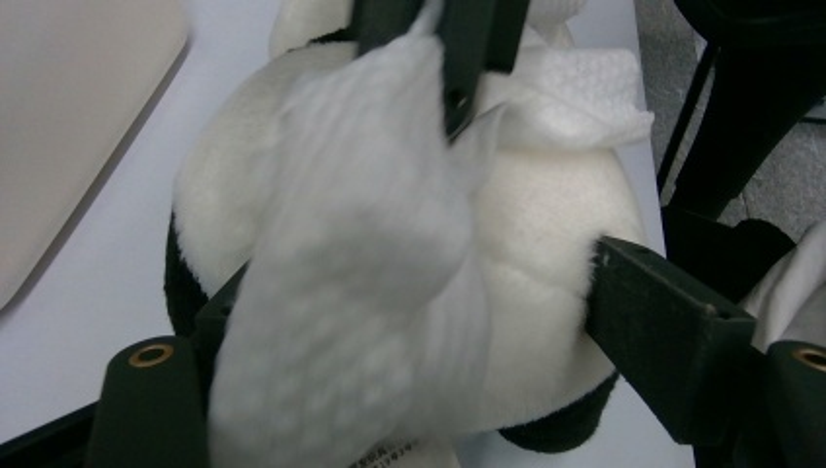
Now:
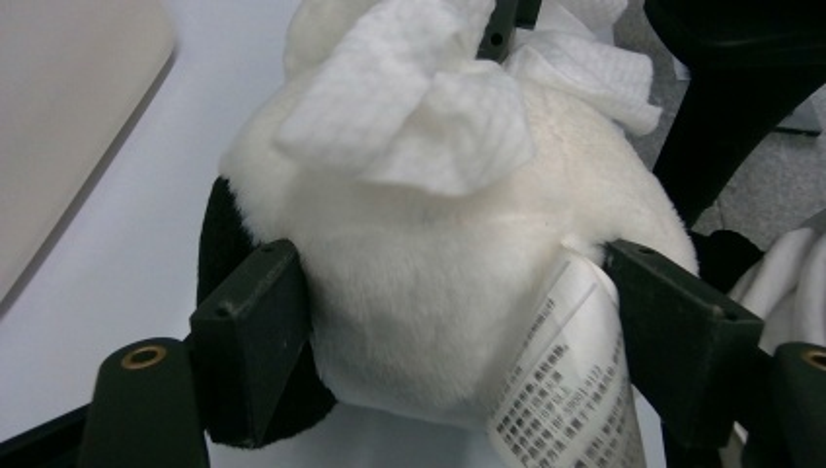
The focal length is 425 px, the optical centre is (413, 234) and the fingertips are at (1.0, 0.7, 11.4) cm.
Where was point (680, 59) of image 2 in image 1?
[704, 36]
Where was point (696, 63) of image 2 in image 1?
[721, 42]
